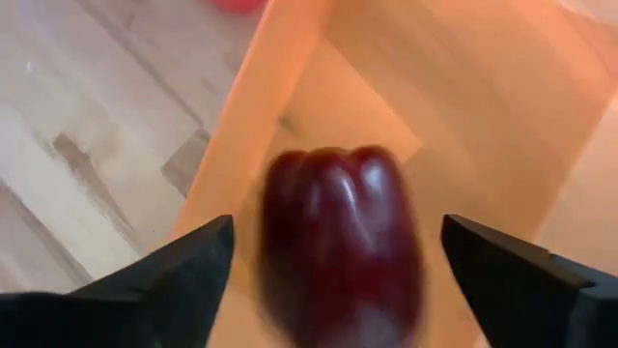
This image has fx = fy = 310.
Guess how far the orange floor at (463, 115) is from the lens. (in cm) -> Somewhere near 18.2 centimetres.
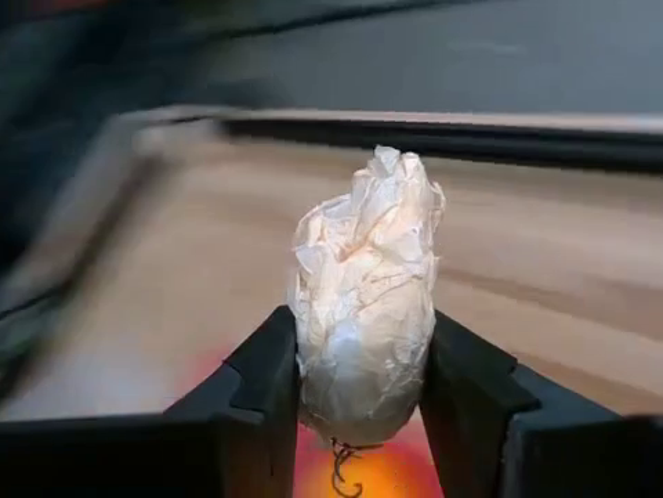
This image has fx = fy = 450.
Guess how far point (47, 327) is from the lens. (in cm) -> Somewhere near 53.7 centimetres.
